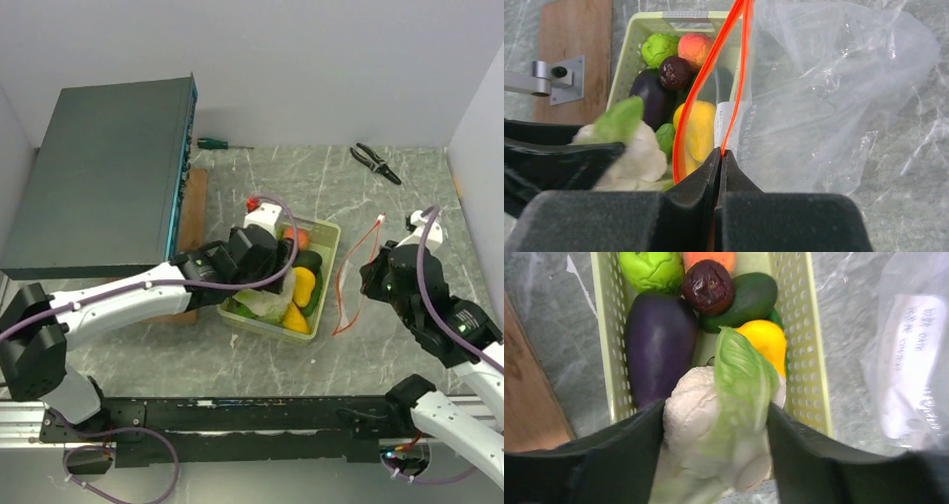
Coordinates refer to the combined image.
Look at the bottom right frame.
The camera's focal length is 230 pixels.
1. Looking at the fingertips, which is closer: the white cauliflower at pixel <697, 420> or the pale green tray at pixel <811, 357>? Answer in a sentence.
Of the white cauliflower at pixel <697, 420> and the pale green tray at pixel <811, 357>, the manipulator's fingertips sit nearer to the white cauliflower.
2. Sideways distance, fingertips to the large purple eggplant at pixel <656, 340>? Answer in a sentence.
Laterally, the large purple eggplant at pixel <656, 340> lies away from the gripper tips by 6.1 cm left.
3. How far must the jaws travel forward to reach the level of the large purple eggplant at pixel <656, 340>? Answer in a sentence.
The approach-axis offset between the TCP and the large purple eggplant at pixel <656, 340> is 8.4 cm.
